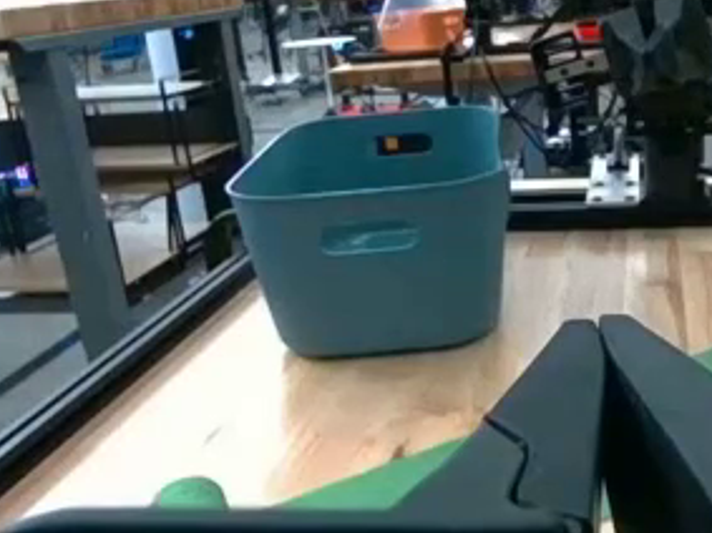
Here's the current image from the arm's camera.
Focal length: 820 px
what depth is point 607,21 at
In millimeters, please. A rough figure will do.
543 mm.
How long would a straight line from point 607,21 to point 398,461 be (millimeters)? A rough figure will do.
328 mm.
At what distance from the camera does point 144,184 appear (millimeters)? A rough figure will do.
1911 mm.
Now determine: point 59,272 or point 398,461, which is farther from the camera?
Point 59,272.
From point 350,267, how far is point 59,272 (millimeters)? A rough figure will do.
1532 mm.
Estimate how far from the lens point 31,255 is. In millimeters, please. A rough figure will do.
2104 mm.
